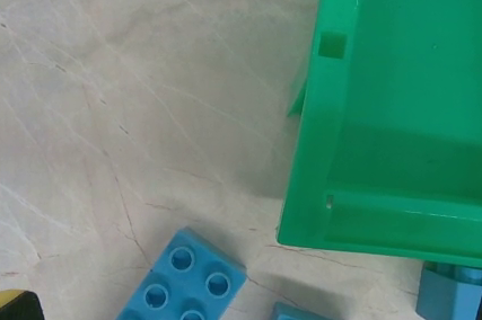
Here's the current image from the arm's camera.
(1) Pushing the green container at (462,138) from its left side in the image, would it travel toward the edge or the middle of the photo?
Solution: the edge
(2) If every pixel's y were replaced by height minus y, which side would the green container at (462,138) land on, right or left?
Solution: right
